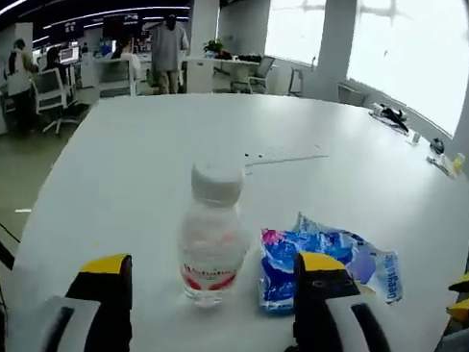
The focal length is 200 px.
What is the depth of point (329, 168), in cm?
45.6
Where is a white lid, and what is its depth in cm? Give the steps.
Position in the image: (216, 183)
Edge pixels: (191, 184), (242, 184)
Size in pixels = 242 - 191 = 51 px
Physical size: about 2.9 cm
Distance from the camera = focal length * physical size / size in pixels = 200 * 2.9 / 51 = 11.4 cm
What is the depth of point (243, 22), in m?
4.629
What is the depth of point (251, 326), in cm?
17.3
